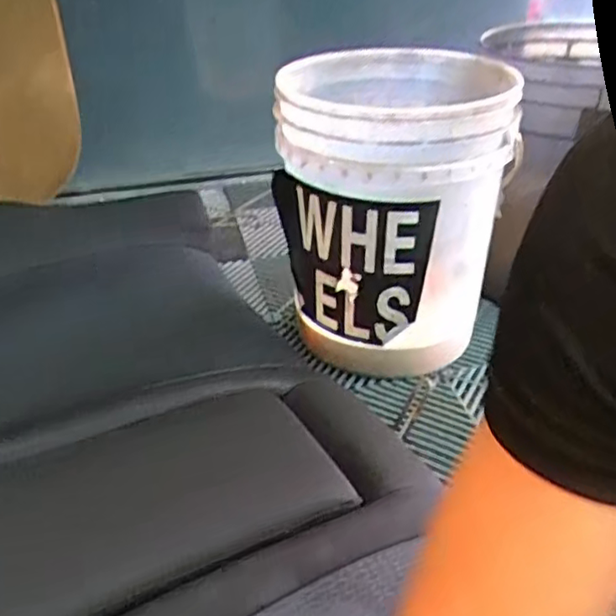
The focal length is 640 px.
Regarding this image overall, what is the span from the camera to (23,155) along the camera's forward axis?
4.132 feet

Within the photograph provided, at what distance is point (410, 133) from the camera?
64.8cm

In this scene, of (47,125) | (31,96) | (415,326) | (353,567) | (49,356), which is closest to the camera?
(353,567)

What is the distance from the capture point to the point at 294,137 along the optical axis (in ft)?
2.29

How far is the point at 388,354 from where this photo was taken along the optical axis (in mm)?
822

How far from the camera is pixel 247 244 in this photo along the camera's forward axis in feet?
3.72

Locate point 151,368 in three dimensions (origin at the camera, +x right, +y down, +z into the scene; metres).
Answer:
(-0.231, 0.090, 0.948)

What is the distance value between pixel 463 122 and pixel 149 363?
55.7cm

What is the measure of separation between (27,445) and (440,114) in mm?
511

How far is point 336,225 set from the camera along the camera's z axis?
0.74 metres

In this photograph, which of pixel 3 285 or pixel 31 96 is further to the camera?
pixel 31 96

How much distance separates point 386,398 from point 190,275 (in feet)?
1.25

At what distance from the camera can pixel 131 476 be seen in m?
0.57

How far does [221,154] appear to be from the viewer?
1.38m

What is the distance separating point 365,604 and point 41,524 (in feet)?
0.89

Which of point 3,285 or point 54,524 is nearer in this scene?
point 54,524

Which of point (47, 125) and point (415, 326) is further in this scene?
point (47, 125)

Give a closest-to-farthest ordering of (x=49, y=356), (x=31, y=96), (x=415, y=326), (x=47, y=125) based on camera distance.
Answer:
(x=415, y=326)
(x=49, y=356)
(x=31, y=96)
(x=47, y=125)

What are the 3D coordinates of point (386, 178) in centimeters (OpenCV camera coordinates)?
(8.2, -13.6, 67.5)

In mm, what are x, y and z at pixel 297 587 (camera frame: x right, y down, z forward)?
(-8, 212, 487)

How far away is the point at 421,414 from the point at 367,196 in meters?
0.27

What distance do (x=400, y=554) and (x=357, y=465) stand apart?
19.8 centimetres

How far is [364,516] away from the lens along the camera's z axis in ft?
1.80
